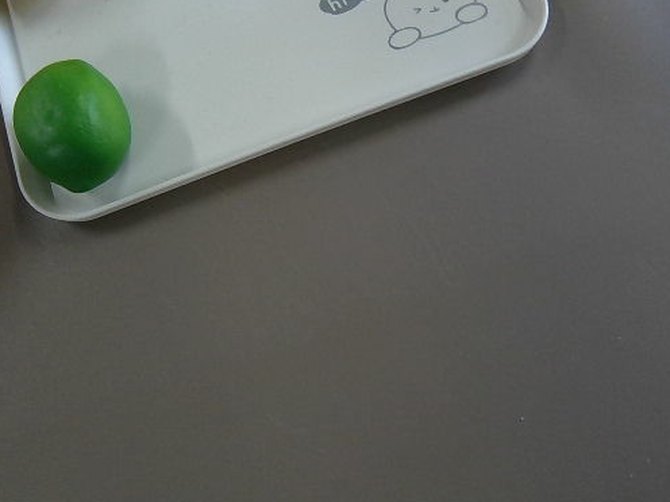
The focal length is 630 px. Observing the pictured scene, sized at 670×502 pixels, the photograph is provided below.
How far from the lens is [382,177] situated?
338 mm

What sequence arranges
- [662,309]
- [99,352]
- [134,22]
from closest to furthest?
1. [662,309]
2. [99,352]
3. [134,22]

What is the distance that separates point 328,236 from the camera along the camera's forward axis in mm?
334

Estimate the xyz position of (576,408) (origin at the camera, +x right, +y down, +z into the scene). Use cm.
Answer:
(11.6, 7.6, 30.0)

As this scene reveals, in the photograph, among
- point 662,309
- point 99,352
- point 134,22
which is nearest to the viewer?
point 662,309

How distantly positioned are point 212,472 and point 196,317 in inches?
3.03

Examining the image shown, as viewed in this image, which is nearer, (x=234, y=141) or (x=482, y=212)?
(x=482, y=212)

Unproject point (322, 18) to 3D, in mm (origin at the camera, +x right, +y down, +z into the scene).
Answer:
(-7, -136, 364)

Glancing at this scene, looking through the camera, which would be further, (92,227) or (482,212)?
(92,227)

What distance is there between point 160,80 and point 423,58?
0.152m

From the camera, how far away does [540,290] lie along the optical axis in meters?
0.315

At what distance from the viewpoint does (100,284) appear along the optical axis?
1.118 ft

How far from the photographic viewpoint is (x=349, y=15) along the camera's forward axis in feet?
1.190

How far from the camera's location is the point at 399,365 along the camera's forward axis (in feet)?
1.029

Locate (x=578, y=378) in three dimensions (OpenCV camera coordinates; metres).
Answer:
(0.119, 0.062, 0.303)

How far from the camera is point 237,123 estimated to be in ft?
1.156

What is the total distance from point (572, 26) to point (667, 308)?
6.48 inches

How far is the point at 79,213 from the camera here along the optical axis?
0.341 m

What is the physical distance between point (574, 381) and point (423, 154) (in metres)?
0.140

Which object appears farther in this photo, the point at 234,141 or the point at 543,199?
the point at 234,141

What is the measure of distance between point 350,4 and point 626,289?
220 mm

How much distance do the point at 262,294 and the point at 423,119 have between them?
13.0cm

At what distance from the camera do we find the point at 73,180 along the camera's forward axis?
326mm
